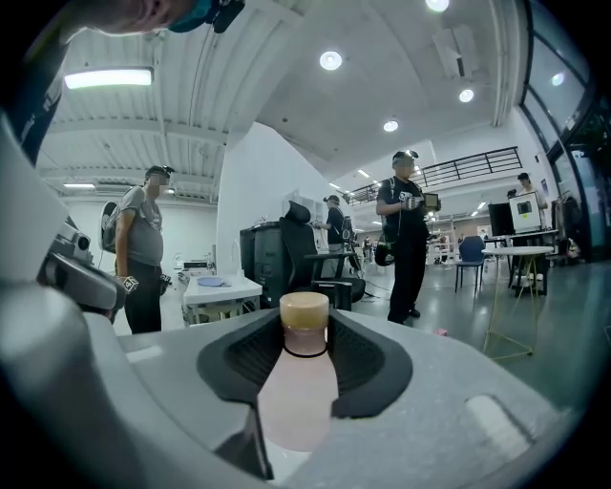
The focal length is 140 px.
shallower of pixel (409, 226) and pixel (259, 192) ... pixel (409, 226)
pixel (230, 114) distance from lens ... 1.43 meters
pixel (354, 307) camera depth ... 1.65 meters
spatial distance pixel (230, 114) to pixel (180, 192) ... 3.19 meters
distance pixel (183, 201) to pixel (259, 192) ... 3.03 meters
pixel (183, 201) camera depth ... 3.48 meters
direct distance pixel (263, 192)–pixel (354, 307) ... 2.32 meters
